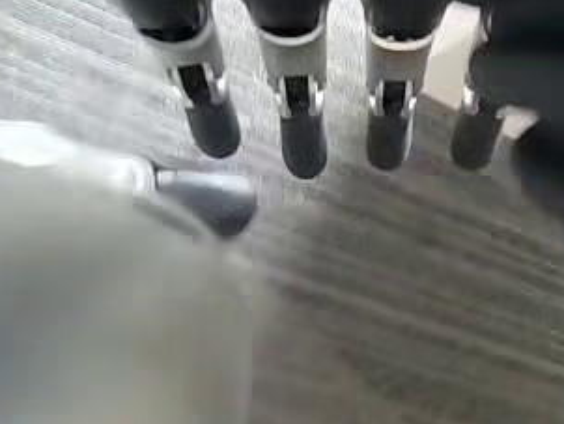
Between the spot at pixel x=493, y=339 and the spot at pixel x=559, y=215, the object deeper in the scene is the spot at pixel x=493, y=339.
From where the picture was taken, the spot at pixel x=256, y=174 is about 62.6 cm away.
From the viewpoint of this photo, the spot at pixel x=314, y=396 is 63.1 cm away.
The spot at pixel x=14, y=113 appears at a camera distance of 60.3 cm.
